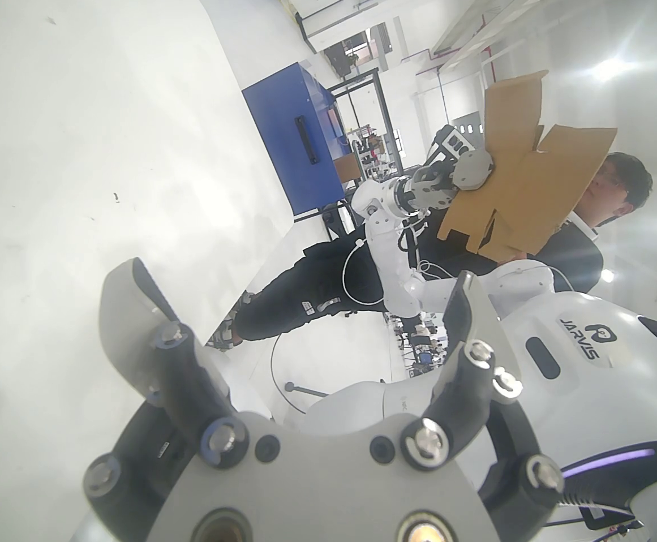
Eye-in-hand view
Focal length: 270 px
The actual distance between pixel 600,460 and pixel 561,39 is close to 676.7 cm.
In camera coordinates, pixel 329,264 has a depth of 96.6 cm.
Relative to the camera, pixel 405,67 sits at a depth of 623.6 cm.
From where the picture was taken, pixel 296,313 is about 106.6 cm away.
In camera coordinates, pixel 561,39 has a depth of 408.5 cm.
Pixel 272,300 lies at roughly 109.3 cm from the camera.
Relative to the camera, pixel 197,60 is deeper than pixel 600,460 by 23.1 cm.
